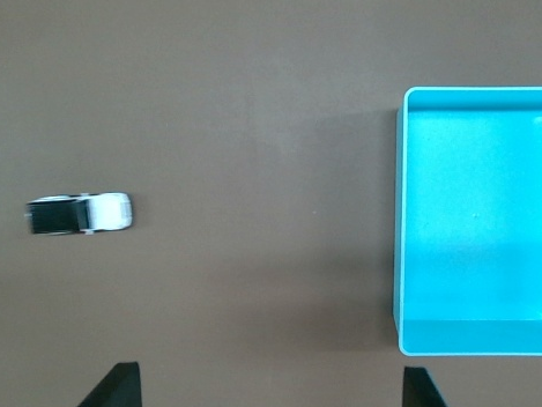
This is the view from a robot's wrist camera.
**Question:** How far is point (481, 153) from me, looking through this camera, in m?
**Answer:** approximately 0.592 meters

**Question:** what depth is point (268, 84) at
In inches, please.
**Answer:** approximately 24.3 inches

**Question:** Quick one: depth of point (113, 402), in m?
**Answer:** approximately 0.130 meters

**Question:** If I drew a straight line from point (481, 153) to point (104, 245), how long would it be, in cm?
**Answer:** approximately 54.6 centimeters

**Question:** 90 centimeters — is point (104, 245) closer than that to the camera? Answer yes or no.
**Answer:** yes

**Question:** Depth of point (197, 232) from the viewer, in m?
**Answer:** approximately 0.643 meters

